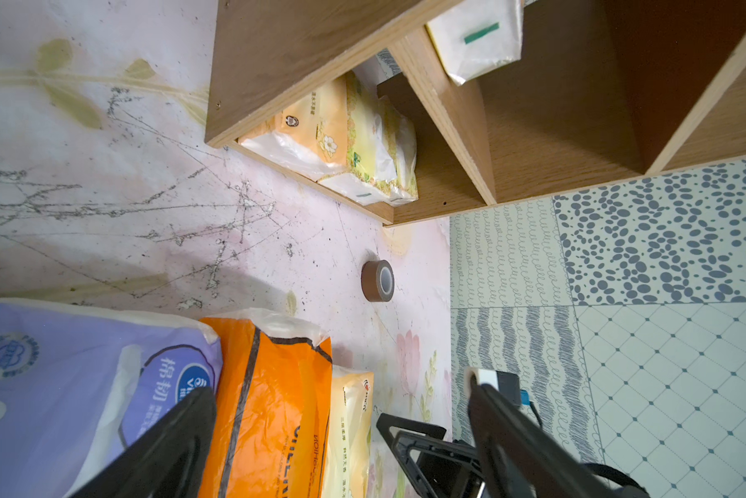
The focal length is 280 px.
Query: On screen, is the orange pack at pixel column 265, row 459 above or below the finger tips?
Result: In the picture, the orange pack at pixel column 265, row 459 is below the finger tips.
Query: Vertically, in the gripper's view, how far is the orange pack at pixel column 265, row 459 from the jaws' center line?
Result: About 3.4in down.
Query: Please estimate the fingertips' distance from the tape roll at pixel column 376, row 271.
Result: Approximately 11.8in.
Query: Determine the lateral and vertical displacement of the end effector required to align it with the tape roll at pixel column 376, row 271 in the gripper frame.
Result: Move the gripper 1.9in to the right and 4.8in down.
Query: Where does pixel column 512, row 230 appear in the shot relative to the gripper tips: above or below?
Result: Pixel column 512, row 230 appears above the gripper tips in the shot.
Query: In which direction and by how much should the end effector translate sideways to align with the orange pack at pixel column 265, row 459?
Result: 1.7in to the left.
